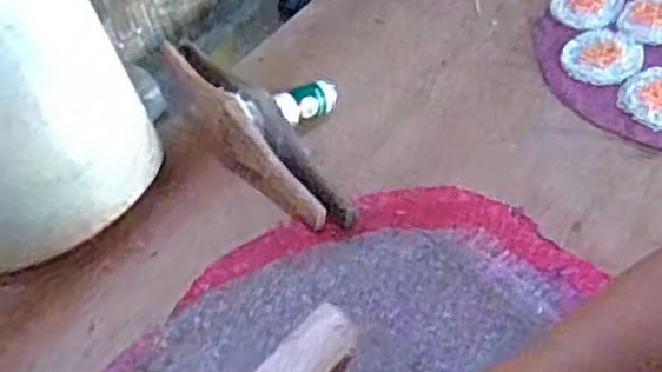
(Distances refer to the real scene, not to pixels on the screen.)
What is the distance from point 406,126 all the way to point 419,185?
0.279 feet

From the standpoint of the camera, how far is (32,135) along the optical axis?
661 mm

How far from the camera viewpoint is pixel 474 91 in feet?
2.67

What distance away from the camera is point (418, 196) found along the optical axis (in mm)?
711

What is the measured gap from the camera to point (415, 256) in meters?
0.66

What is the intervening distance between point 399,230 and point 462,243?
55 millimetres

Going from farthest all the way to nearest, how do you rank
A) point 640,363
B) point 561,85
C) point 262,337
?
point 561,85
point 262,337
point 640,363

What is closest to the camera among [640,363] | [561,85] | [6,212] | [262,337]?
[640,363]

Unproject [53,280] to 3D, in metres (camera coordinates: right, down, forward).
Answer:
(-0.230, 0.076, 0.731)

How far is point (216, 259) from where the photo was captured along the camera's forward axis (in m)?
0.71

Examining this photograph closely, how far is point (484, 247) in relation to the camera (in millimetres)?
651

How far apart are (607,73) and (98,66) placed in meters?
0.49

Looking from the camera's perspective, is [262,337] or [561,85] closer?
[262,337]

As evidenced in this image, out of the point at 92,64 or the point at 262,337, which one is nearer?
the point at 262,337

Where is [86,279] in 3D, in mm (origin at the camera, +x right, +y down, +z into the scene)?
(-202, 75, 725)

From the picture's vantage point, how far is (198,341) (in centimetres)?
63.7

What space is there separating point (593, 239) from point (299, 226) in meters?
0.25

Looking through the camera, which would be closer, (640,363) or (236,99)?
(640,363)

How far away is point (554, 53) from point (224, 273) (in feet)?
1.33

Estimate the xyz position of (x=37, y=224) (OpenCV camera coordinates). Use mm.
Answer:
(-234, 27, 698)

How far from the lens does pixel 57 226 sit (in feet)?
2.30

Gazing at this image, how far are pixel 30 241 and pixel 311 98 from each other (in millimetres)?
273

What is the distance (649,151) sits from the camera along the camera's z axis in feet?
2.31
